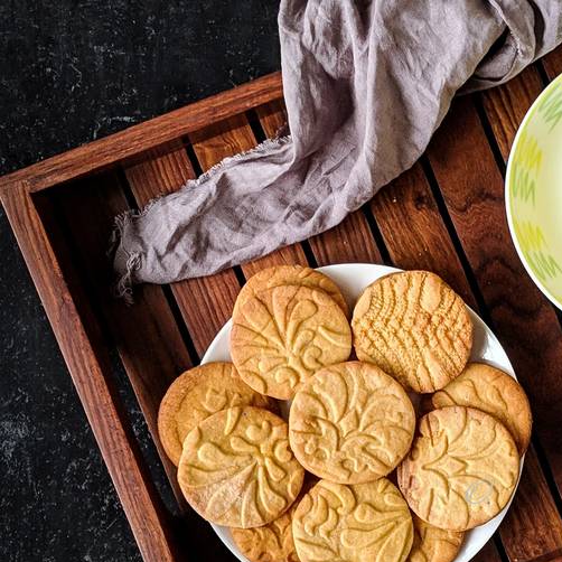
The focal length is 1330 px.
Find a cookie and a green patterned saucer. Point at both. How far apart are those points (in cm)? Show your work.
Cookie: pixel (240, 468), depth ≈ 63.5 cm
Green patterned saucer: pixel (556, 165), depth ≈ 62.9 cm
Gap in the image plane ≈ 20.8 cm
Depth gap = 63.5 - 62.9 = 0.6 cm
Distance = √(gap in the image plane² + depth gap²) = √(20.8² + 0.6²) = 20.8 cm
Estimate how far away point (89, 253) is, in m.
0.677
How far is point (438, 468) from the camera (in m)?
0.639
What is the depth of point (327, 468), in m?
0.630
